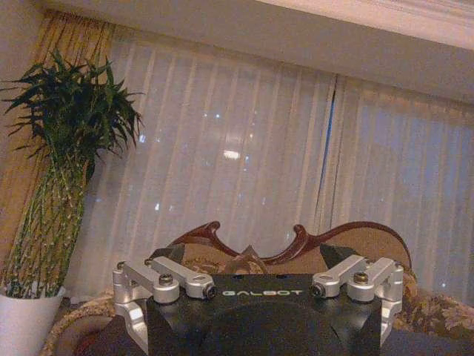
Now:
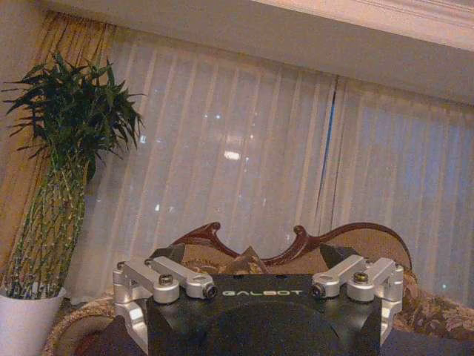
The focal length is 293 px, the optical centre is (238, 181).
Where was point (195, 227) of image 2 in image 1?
[194, 226]
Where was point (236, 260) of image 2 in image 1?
[236, 259]
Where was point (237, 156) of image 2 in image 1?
[236, 156]
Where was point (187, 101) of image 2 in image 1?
[186, 100]
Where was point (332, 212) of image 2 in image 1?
[331, 211]
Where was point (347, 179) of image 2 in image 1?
[347, 178]
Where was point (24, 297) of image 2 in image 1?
[24, 296]
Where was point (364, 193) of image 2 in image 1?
[364, 192]
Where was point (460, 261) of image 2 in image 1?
[459, 260]
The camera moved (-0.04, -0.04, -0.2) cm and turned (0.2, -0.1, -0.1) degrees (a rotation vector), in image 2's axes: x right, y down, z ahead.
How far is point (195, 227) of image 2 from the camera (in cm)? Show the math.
Match in image 1: (194, 226)
Lens distortion: small
With the camera's turn undone = (194, 226) rotated by (-0.2, 0.1, 0.1) degrees = (194, 227)
Disparity in x = 194 - 195 = -1 px, too small to triangulate
Estimated depth ~ 253.0 cm
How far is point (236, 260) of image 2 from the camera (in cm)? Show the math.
Match in image 1: (236, 259)
Lens distortion: small
With the camera's turn undone = (236, 259) rotated by (-0.2, 0.1, 0.1) degrees = (236, 260)
Disparity in x = 236 - 236 = 0 px, too small to triangulate
Estimated depth ~ 165.3 cm
